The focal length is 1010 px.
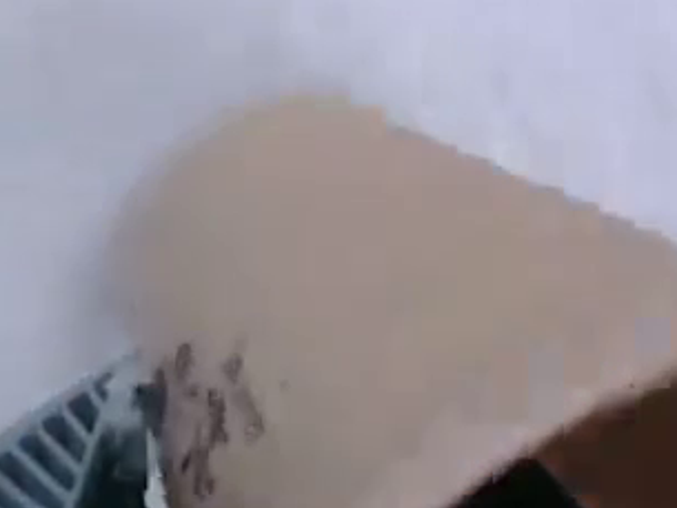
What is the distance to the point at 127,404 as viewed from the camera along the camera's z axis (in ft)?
0.403

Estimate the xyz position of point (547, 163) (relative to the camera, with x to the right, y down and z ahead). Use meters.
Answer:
(0.034, -0.015, 0.172)

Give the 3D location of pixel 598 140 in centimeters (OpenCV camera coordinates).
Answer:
(4.2, -1.9, 17.1)

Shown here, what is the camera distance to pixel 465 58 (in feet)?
0.527

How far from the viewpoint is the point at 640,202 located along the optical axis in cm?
17.7

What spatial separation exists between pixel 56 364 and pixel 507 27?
9.3 centimetres

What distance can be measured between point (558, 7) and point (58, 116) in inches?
3.12

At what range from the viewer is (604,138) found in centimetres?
17.1

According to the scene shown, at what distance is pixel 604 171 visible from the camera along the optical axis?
0.174m

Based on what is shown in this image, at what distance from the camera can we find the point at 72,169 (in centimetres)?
15.7

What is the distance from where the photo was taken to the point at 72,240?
0.162 m

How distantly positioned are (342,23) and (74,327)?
6.8 cm

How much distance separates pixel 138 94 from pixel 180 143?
1.0 centimetres

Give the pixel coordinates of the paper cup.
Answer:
(431, 280)

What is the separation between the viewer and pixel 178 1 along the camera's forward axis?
148mm
